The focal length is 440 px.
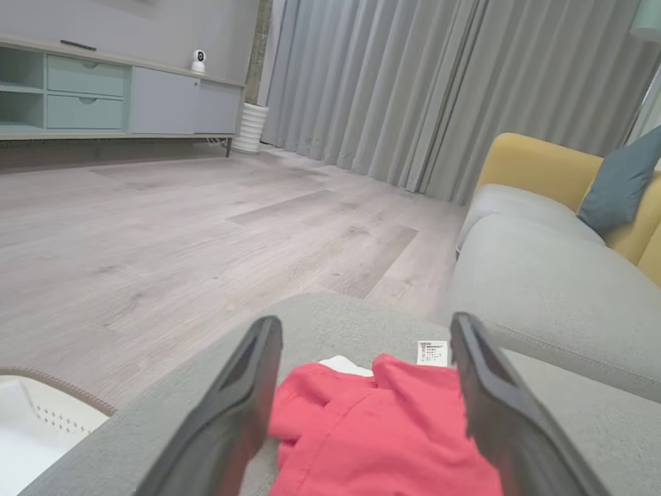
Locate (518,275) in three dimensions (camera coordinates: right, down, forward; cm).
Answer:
(39.2, 5.7, 87.5)

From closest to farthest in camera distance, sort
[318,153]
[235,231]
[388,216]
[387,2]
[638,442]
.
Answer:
[638,442] < [235,231] < [388,216] < [387,2] < [318,153]

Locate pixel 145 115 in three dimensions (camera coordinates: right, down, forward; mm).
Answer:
(-937, -670, 2346)

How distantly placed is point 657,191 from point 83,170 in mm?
2445

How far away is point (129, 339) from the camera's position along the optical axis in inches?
38.50

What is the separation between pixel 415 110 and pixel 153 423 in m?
3.764

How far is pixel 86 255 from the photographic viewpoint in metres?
1.311

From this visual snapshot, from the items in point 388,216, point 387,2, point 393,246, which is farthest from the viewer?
point 387,2

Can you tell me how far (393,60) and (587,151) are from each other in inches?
68.82

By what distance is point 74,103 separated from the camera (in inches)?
77.38

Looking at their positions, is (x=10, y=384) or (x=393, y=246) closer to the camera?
(x=10, y=384)

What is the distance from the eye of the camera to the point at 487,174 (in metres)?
2.900

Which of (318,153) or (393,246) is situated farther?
(318,153)

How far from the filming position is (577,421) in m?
0.380

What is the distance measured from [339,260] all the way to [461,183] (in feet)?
7.761

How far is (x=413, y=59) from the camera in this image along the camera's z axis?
3.680 metres

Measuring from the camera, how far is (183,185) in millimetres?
2246

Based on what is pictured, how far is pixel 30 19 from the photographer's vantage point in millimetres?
2045

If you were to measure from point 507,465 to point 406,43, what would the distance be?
13.262 ft

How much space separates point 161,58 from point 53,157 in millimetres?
1006

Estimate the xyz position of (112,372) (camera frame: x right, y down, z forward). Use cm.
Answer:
(-43.3, 24.8, 86.9)

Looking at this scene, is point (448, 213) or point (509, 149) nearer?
point (509, 149)

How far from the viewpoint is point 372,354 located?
435 mm
